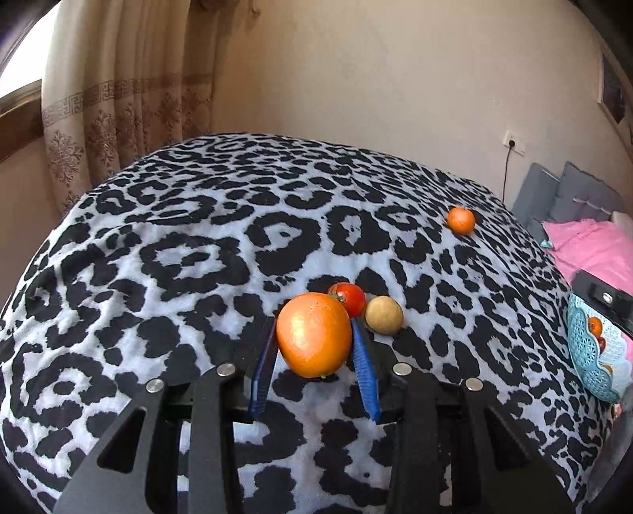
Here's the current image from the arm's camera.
If a vertical line is drawn on the image halfway between the small orange at (460, 220) and the large orange fruit at (313, 324), is the small orange at (460, 220) to its right or left?
=> Right
Which side of the small orange at (460, 220), right or left from the camera's view, is nearer to the small red tomato at (350, 295) for a hand to reach in?
=> Left
In top-left-origin pixel coordinates, would checking whether the y of the small orange at (460, 220) is below the y of the large orange fruit at (313, 324) numerically return true?
=> Yes
